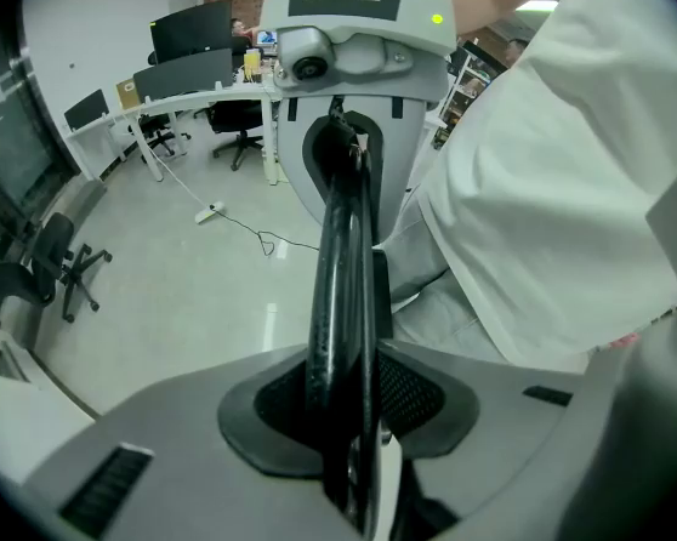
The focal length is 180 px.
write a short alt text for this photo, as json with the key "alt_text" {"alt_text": "fisheye view past grey robot parts into an office with desks, monitors and black swivel chairs"}
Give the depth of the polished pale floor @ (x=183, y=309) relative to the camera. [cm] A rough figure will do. around 88 cm
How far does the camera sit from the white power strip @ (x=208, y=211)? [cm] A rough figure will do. around 118 cm
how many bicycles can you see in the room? there are zero bicycles in view.
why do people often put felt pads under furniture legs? felt pads help stop the legs from scratching the floor and make moving the furniture quieter.
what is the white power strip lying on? it's lying on the shiny pale floor.
